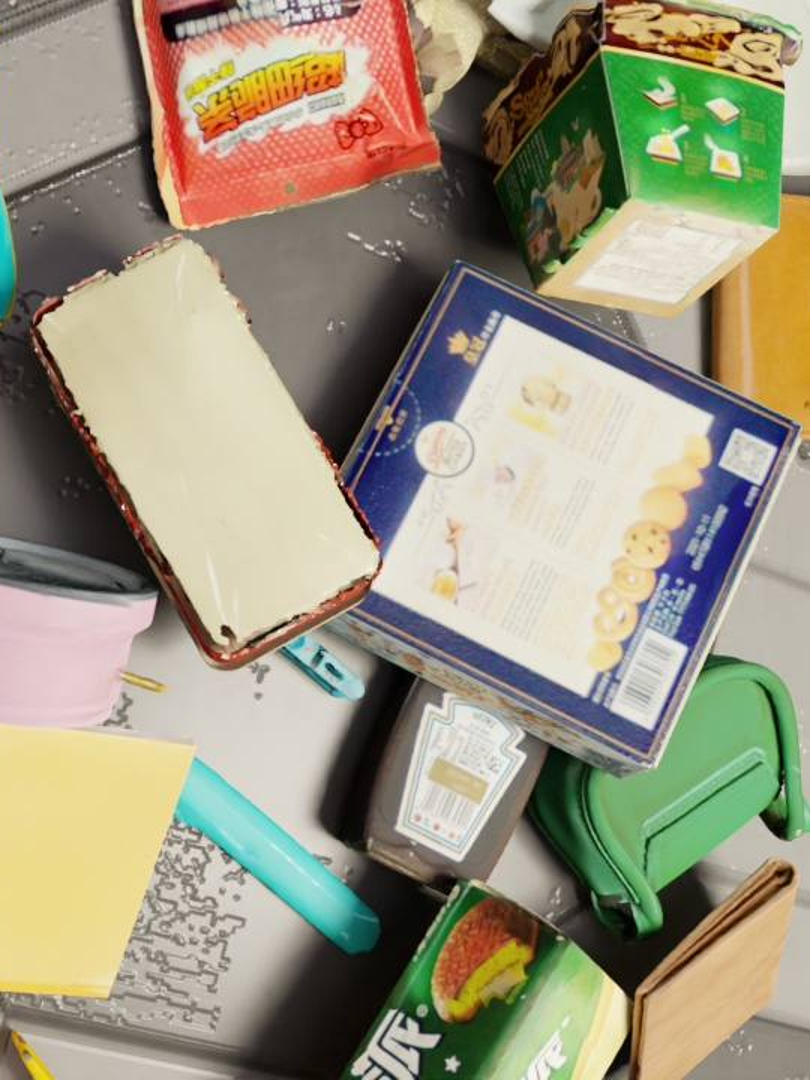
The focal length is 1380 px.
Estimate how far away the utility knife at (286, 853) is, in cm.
64.7
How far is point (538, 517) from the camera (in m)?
0.616
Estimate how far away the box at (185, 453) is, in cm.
57.6
